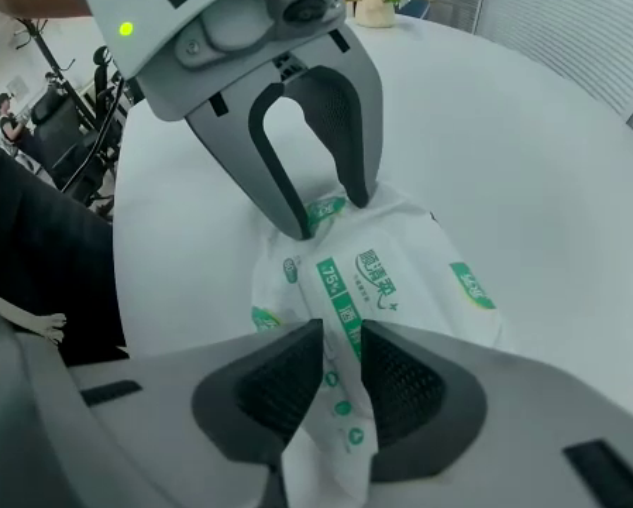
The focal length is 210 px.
### How far is the surface at column 246, row 120 located from the surface at column 186, row 112?
A. 1.3 centimetres B. 2.8 centimetres
B

### how far away is the surface at column 246, row 120 from the camera in this shot
A. 17.8 centimetres B. 2.2 centimetres C. 8.9 centimetres D. 4.4 centimetres
C

### Is distance camera to the surface at column 363, row 138 smaller than 21 centimetres?
A. Yes B. No
A

### Can you tell me which is farther away, the surface at column 186, row 112 or the surface at column 330, row 137?
A. the surface at column 330, row 137 B. the surface at column 186, row 112
A

### Say the depth of the surface at column 191, row 76.
A. 6.9 centimetres B. 12.7 centimetres
A

